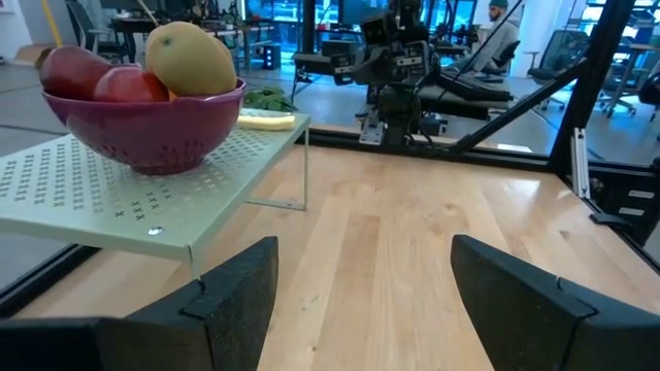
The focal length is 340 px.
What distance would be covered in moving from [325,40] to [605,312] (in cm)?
138.7

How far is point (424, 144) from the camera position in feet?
2.61

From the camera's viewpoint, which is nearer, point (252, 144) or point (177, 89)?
point (177, 89)

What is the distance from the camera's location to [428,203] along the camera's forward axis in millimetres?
585

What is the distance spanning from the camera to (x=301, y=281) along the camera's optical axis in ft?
1.30

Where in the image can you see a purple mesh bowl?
[156, 139]

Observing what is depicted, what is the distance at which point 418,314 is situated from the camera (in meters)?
0.36

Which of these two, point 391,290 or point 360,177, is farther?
point 360,177

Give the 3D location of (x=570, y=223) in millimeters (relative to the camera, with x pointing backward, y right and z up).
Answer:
(-554, 400, -58)

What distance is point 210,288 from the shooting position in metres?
0.07

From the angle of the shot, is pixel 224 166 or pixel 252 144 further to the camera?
pixel 252 144

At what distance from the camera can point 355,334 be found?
332 millimetres

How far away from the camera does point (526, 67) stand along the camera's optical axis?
4.76 m

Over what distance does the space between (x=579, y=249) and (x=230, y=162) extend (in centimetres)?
50.6

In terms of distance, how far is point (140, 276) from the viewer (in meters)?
0.39

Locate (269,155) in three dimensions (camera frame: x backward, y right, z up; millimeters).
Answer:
(-336, -63, 34)

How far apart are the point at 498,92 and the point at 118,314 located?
114.3cm

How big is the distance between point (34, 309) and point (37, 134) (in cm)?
379.2
